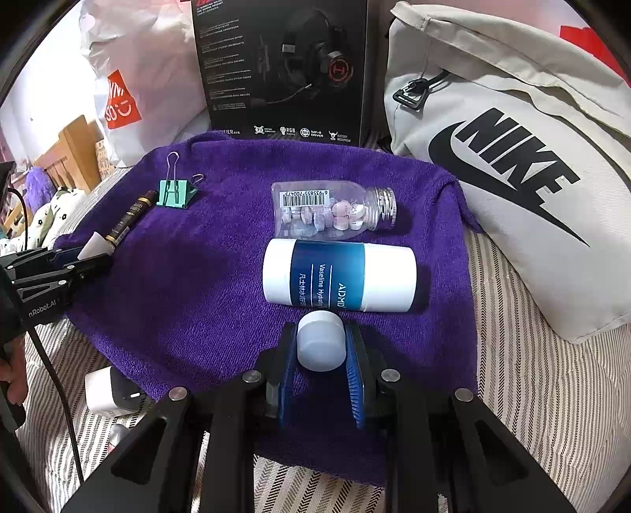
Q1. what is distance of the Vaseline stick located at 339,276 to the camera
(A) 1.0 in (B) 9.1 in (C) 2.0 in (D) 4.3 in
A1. D

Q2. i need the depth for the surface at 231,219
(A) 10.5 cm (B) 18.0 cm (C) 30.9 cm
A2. B

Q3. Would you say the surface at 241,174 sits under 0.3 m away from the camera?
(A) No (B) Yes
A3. B

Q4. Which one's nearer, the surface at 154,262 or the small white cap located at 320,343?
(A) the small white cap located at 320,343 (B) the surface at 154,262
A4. A

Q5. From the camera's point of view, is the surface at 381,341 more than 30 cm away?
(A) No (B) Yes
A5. A

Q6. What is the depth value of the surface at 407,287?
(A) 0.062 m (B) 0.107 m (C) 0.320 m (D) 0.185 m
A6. B

